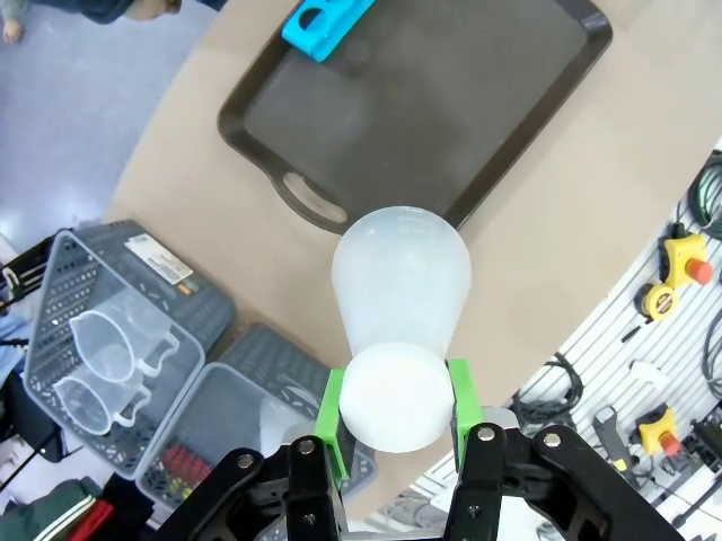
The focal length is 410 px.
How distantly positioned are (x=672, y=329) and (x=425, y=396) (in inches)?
29.55

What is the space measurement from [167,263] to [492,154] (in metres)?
0.402

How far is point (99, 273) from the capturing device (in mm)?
504

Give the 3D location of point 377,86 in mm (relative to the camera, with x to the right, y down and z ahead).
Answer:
(13, -207, 410)

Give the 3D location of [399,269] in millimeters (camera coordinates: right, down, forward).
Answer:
(16, -4, 189)

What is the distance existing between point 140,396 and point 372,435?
0.543 m

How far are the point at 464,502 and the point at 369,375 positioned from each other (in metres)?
0.053

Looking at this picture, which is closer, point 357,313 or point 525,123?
point 357,313

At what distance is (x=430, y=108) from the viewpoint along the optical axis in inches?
16.31

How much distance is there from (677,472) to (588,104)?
0.845m

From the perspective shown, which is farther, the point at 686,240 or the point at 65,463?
the point at 65,463

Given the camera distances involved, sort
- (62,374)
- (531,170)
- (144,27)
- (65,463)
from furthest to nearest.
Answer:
(65,463)
(144,27)
(62,374)
(531,170)

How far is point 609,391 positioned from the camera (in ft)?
2.191

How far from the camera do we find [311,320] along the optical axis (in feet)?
1.673

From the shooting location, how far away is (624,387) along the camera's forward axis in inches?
26.12

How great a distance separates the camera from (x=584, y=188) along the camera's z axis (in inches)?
17.01

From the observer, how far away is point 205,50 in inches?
16.02

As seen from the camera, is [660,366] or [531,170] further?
[660,366]

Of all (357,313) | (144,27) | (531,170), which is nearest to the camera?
(357,313)

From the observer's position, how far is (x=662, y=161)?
409mm

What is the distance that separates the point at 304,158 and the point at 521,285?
0.979 feet

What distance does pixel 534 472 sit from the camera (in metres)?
0.092

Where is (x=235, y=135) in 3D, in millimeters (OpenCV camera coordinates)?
(-144, -158, 422)
